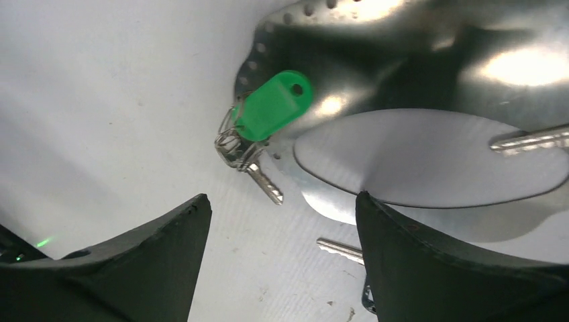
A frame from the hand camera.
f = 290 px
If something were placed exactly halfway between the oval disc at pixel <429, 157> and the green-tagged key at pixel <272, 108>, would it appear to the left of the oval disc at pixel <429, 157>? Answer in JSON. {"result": "yes"}
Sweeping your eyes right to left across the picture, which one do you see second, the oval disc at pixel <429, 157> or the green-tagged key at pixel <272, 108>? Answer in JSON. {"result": "the green-tagged key"}
